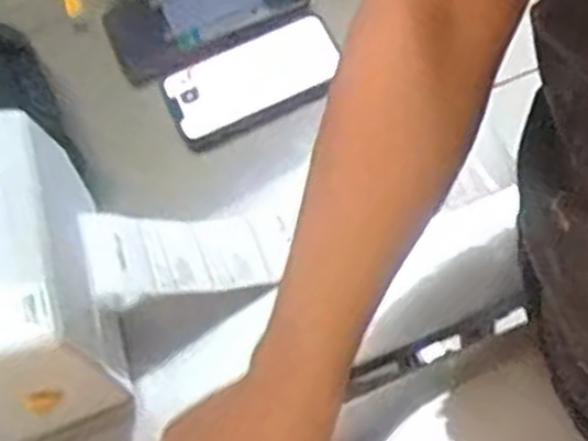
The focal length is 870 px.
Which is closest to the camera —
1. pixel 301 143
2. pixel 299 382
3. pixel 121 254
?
pixel 299 382

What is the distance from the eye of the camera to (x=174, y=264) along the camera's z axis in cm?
63.1

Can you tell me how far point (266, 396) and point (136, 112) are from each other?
0.364 m

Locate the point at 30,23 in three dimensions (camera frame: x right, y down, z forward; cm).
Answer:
(-22.2, -17.0, 78.9)

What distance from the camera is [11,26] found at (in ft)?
2.565

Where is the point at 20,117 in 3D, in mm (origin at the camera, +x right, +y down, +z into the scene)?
(-172, -67, 592)

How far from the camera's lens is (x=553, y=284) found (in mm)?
419

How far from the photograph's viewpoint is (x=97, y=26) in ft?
2.706

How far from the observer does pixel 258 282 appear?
0.661 m

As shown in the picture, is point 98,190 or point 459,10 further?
point 98,190

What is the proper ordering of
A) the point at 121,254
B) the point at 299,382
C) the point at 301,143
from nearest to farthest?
1. the point at 299,382
2. the point at 121,254
3. the point at 301,143

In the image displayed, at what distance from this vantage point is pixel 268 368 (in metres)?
0.476

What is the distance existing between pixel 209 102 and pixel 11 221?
0.223m

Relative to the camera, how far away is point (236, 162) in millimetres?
701

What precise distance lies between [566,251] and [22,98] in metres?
0.516

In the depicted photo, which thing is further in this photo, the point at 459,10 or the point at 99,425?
the point at 99,425

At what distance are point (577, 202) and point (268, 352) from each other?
19.1cm

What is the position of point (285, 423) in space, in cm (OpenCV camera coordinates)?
(-0.3, 10.7, 47.2)

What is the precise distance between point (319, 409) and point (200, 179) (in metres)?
0.270

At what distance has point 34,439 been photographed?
25.71 inches

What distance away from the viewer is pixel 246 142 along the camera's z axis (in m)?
0.711

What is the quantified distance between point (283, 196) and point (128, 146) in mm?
147
